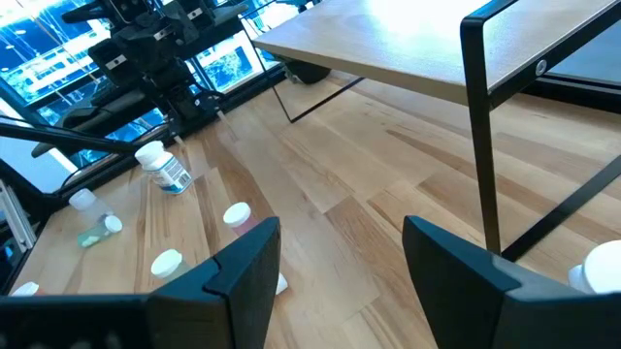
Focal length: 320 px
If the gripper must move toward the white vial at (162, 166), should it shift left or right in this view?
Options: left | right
left
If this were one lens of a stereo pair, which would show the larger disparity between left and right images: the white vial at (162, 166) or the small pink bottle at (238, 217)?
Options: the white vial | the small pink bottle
the small pink bottle
